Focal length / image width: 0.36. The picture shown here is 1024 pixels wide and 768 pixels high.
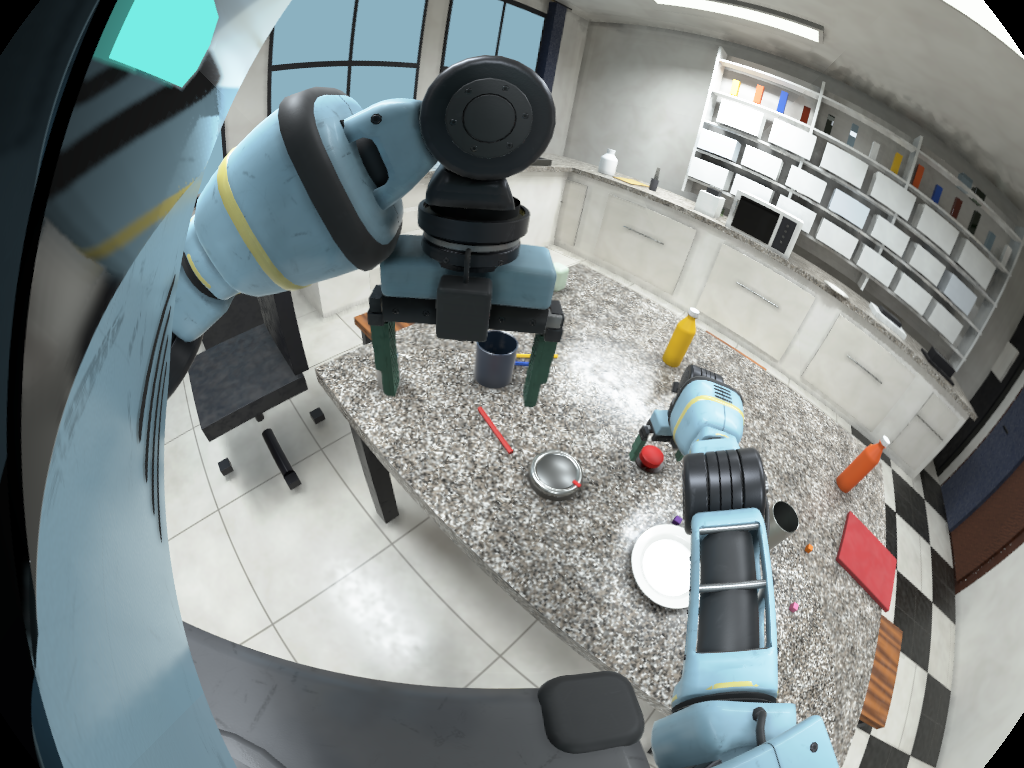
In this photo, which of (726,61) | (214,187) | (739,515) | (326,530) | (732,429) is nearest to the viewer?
(214,187)

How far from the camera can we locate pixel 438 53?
92.34 inches

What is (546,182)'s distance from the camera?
321.9 cm

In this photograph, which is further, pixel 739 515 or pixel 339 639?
pixel 339 639

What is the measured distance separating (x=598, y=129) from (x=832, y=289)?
3.45 metres

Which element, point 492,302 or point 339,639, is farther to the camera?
point 339,639

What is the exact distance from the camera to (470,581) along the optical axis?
1243 mm

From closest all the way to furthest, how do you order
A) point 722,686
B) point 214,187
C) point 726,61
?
point 214,187 → point 722,686 → point 726,61

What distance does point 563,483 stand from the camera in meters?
0.69

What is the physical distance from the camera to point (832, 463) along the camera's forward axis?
2.819ft

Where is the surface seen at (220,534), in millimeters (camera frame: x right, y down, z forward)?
(-1248, 644, 1127)

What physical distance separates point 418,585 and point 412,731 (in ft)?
4.26

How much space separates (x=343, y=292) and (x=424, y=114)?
2.53 metres

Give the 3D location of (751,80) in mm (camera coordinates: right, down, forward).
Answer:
(2415, -3060, 2214)

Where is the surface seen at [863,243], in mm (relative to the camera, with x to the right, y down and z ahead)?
(3295, -1317, 2120)

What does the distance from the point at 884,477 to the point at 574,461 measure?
3.31m

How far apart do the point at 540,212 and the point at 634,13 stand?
109.00 inches

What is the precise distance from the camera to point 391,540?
4.308 feet

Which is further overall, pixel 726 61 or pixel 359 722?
pixel 726 61

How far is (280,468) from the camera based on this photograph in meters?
1.33

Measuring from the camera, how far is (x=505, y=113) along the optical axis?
0.467 feet

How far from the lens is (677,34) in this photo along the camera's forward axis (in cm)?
252.2

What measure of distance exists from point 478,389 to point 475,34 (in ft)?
12.25
